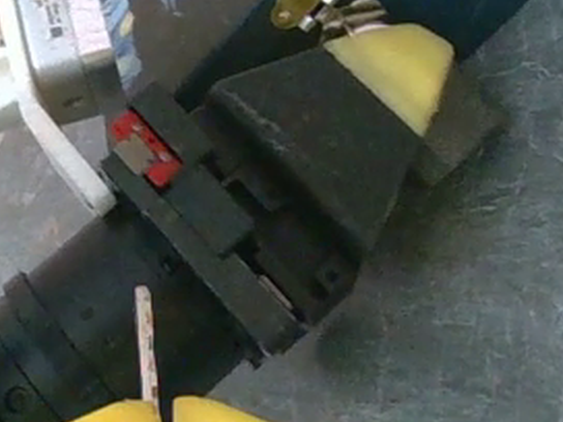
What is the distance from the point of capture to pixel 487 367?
22.6 centimetres

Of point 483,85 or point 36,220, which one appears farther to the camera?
point 36,220

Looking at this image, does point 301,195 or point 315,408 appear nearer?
point 301,195

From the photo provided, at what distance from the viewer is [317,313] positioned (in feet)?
0.61

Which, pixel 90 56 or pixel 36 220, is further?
pixel 36 220

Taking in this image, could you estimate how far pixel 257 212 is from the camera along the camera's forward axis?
0.19 m

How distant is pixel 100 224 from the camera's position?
19.2cm

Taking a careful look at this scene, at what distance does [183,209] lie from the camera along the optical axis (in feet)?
0.58

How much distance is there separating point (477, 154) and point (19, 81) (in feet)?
0.45

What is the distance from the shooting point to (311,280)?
189 mm

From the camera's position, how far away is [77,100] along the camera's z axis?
0.22 metres

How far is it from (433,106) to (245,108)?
2.20 inches

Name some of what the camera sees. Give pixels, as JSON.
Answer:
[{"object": "key", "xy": [145, 344]}]

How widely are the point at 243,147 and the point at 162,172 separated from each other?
25 millimetres

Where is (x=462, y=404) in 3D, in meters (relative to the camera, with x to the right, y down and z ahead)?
(0.047, 0.051, 0.228)

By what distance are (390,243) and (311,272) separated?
0.08 m

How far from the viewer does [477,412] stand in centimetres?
22.3

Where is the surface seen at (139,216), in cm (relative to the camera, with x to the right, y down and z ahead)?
(-3.2, 0.1, 18.2)
